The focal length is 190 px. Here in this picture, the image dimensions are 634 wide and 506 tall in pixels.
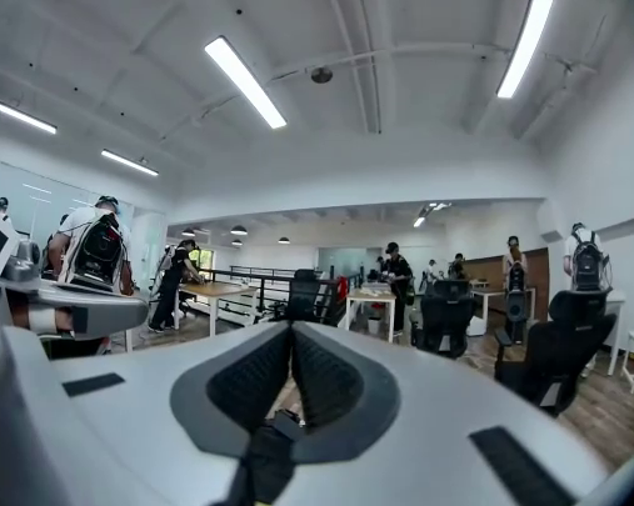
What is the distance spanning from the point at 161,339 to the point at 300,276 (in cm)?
238.9

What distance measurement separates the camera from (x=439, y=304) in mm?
1617

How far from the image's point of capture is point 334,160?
10.268 feet

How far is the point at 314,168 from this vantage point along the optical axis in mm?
3234

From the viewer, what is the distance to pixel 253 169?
3637 mm

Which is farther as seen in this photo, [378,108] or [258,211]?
[258,211]

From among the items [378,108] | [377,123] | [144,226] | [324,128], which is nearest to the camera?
[378,108]

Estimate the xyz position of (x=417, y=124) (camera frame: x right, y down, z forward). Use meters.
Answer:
(1.836, -2.197, 2.713)

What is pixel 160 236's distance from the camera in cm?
422.9

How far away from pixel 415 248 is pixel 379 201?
3.632 m

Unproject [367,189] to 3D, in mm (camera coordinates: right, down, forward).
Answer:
(829, -1017, 2927)

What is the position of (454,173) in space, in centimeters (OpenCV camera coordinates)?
(221.5, -118.9, 251.8)

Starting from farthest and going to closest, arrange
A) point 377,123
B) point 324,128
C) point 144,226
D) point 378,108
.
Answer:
point 144,226 → point 324,128 → point 377,123 → point 378,108

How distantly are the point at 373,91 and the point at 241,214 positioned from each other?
3.227 meters

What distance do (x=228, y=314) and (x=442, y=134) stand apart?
5197 millimetres

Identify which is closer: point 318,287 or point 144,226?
point 318,287

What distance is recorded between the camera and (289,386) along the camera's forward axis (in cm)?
175.0

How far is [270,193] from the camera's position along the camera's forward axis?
3462 mm

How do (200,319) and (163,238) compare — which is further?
(163,238)

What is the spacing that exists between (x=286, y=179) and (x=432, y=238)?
4.839m

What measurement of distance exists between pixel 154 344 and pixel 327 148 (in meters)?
4.293

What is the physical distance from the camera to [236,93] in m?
2.143

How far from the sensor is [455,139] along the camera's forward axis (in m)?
2.514
